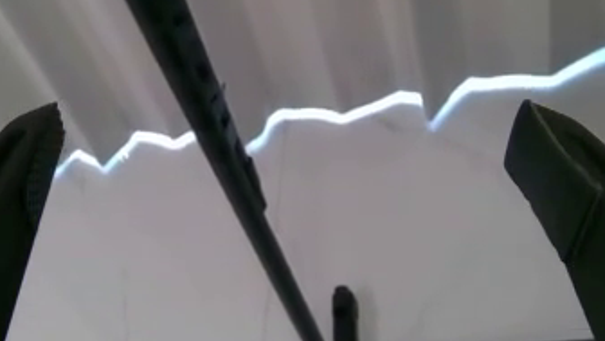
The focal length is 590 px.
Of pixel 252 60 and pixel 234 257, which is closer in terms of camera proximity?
pixel 234 257

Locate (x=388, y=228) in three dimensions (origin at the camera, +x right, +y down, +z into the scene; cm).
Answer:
(14.5, 10.0, 105.0)

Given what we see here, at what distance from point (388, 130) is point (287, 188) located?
9.33 inches

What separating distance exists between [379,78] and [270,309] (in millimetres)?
595

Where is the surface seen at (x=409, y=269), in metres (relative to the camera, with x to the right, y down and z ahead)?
(0.170, 0.161, 0.984)

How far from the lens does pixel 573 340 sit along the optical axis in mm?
844

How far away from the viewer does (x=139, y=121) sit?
1387 millimetres

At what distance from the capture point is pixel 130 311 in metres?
1.05

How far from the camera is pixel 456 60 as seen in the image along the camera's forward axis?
1259 millimetres

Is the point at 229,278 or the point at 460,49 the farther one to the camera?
the point at 460,49

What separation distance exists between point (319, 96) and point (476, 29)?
14.05 inches

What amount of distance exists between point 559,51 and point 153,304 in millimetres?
942

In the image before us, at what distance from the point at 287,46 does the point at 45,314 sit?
0.74 meters

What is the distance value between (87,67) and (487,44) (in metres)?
0.88

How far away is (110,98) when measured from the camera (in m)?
1.36

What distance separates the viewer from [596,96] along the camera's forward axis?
113.2cm

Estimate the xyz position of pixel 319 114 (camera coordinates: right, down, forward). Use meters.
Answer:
(0.034, -0.122, 1.285)

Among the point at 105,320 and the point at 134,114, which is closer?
the point at 105,320

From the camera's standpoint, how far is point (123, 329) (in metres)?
1.03

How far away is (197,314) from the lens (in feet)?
3.33

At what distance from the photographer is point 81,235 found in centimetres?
120.0
